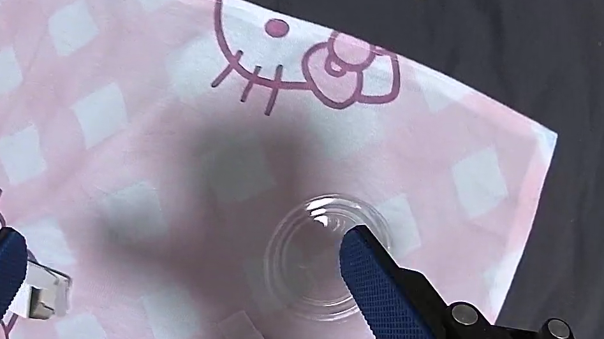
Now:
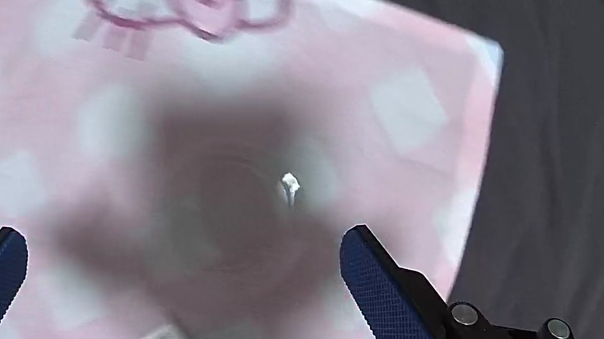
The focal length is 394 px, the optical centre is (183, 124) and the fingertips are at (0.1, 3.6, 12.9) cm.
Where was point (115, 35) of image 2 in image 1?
[249, 90]
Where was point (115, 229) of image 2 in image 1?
[225, 262]
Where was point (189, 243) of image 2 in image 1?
[290, 278]
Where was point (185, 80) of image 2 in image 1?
[306, 139]
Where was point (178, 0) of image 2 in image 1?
[308, 68]
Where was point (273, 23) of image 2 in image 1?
[385, 99]
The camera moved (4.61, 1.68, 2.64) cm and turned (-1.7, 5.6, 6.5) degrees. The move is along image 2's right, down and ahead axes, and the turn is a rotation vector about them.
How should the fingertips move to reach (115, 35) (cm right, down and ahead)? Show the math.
Same point in image 1: (249, 90)
Lens distortion: small
Without the rotation = (249, 90) rotated by (1.7, -5.6, -6.5) degrees = (205, 74)
Parallax in x = 205 - 115 = 90 px
Pixels from centre = 205 - 183 = 22 px
Depth = (focal length × move right - pixels from centre × move ahead) / parallax = (394 × 4.61 - 22 × 2.64) / 90 = (1816.34 - 58.08) / 90 = 1758.26 / 90 = 19.5 cm
Right of the camera ≈ -3.5 cm
Down from the camera ≈ -4.6 cm
Offset = (right, down, depth) - fingertips = (-3.5, -4.6, 19.5) - (0.1, 3.6, 12.9) = (-3.6, -8.2, 6.6) cm
Between the fingers? no
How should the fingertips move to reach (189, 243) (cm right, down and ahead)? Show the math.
Same point in image 1: (290, 278)
Lens distortion: too large to triangulate
Depth ≈ 18.1 cm
Right of the camera = (x - centre x) × depth / focal length = (189 - 183) × 18.1 / 394 = 0.3 cm
Down from the camera = (y - centre y) × depth / focal length = (243 - 124) × 18.1 / 394 = 5.5 cm
Offset = (right, down, depth) - fingertips = (0.3, 5.5, 18.1) - (0.1, 3.6, 12.9) = (0.2, 1.9, 5.2) cm
Between the fingers? no
